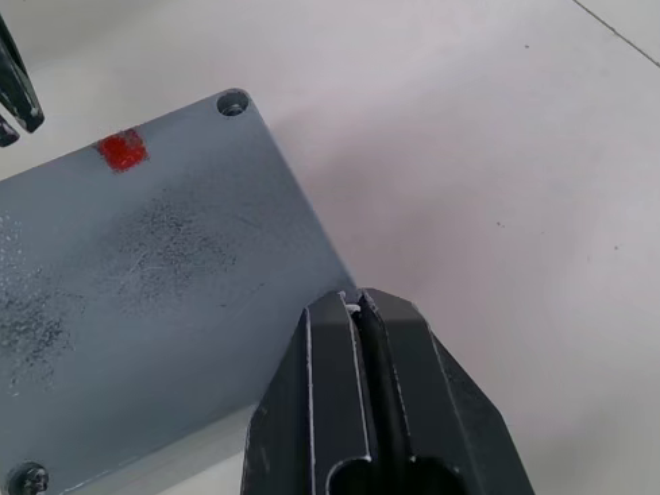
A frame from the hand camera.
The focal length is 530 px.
<question>How much more depth does the point at column 560, row 211 have than the lid at column 139, row 302? Use centimetres.</question>
<answer>Roughly 7.5 cm</answer>
<question>How much more depth does the point at column 212, row 161 have than the point at column 16, row 95? Use centimetres.</question>
<answer>Roughly 3.0 cm</answer>
<question>How much more depth does the point at column 433, row 124 have than the point at column 189, row 163? Use centimetres.</question>
<answer>Roughly 7.6 cm</answer>
